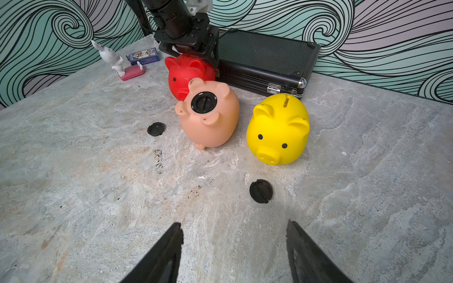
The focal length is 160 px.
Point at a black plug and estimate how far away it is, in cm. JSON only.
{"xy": [203, 101], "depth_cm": 26.8}
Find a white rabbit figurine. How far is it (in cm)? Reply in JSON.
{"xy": [110, 57], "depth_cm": 42.9}
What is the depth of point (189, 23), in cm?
29.3
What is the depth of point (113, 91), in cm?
44.6
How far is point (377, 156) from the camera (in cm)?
30.4
